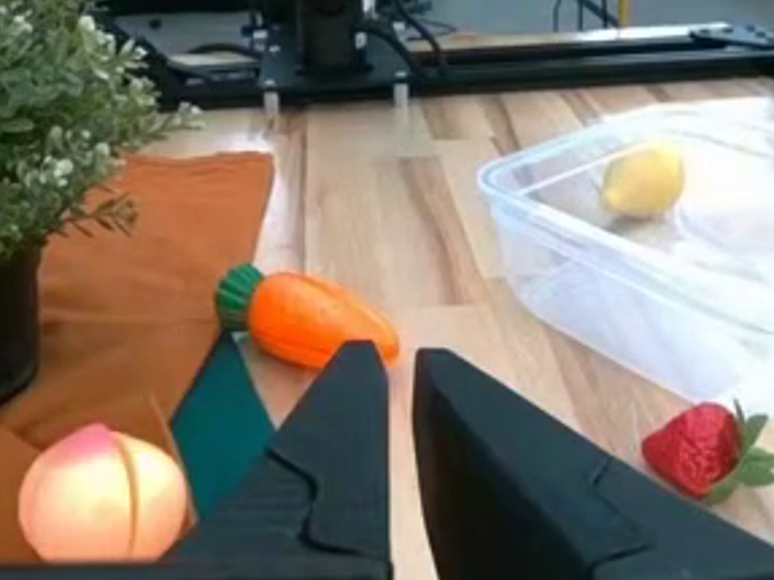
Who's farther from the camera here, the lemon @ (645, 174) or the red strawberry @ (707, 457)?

I'd go with the lemon.

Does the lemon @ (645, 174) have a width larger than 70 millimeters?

No

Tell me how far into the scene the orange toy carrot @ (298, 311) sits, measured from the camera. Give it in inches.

Somewhere near 15.3 inches.

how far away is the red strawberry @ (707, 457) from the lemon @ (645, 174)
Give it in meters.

Estimated: 0.224 meters.

